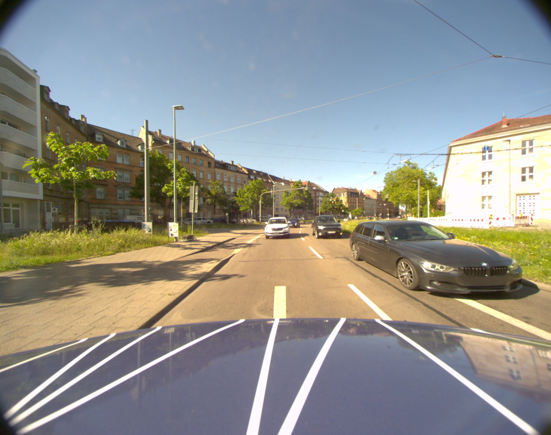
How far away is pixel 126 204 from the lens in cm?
3990

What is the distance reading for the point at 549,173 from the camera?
2441 cm

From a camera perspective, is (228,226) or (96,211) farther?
(96,211)

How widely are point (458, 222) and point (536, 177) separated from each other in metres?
15.6

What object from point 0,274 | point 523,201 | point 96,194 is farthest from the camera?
point 96,194

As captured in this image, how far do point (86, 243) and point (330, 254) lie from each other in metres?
10.9

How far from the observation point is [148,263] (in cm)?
719

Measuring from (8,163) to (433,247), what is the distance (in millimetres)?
34776

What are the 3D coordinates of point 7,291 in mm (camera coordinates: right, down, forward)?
(-5786, 1613, 4264)

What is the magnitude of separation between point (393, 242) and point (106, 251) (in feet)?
35.6

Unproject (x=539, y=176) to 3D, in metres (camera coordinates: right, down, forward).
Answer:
(33.90, -5.25, 24.85)

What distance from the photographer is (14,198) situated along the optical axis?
21742 mm

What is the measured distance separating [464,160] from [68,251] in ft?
143

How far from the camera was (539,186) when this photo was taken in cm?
2489

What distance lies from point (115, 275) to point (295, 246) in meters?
8.14

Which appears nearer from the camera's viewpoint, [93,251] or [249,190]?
[93,251]

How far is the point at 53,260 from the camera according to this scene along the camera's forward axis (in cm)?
712

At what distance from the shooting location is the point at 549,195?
24.4 meters

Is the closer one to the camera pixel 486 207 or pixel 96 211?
pixel 486 207

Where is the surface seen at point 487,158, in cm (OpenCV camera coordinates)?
(3359, -931, 3078)

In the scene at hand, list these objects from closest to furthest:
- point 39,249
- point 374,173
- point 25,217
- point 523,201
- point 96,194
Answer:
point 39,249 → point 374,173 → point 25,217 → point 523,201 → point 96,194

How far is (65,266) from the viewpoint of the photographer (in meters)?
6.39

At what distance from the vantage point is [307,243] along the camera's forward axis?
41.2 feet
